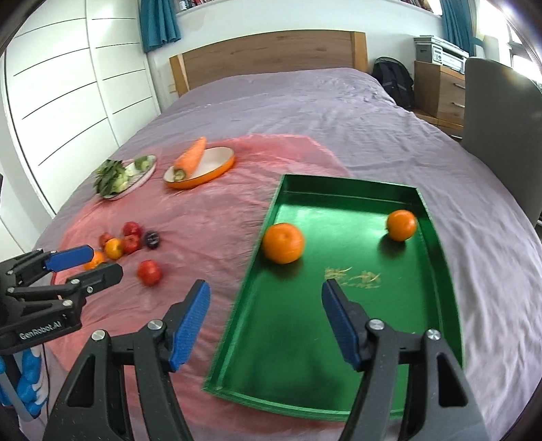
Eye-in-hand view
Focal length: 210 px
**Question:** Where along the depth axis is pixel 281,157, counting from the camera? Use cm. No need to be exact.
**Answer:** Estimated at 41 centimetres.

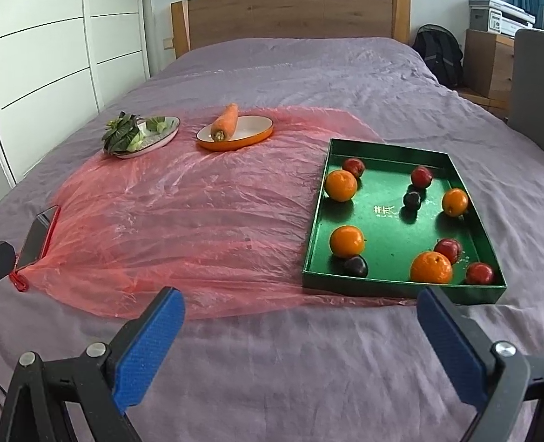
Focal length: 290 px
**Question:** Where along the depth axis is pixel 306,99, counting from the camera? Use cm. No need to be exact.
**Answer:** Estimated at 78 centimetres.

